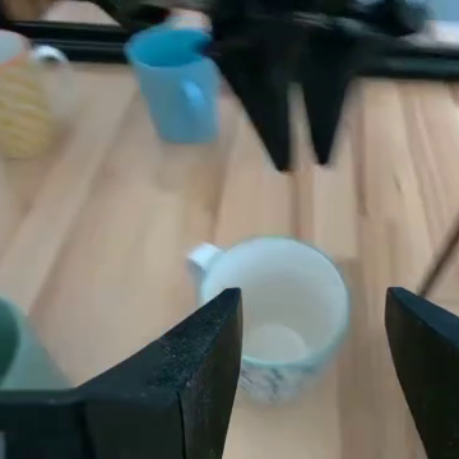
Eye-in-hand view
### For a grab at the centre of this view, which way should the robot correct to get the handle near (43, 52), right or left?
left

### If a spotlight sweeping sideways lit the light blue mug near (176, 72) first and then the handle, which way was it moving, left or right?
left

